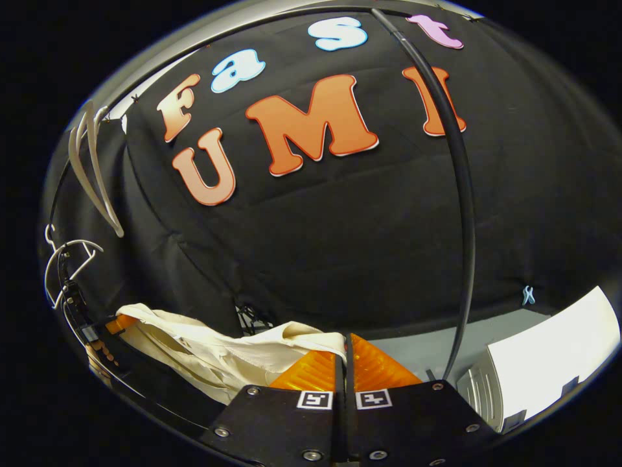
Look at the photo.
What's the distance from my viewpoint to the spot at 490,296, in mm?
792 mm.

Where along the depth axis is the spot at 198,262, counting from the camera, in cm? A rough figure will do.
97 cm.

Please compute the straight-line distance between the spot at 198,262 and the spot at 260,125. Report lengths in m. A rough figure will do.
0.80 m.

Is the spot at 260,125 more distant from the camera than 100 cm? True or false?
False.

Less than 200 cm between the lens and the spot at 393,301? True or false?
True.

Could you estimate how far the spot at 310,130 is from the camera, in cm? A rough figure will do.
59 cm.

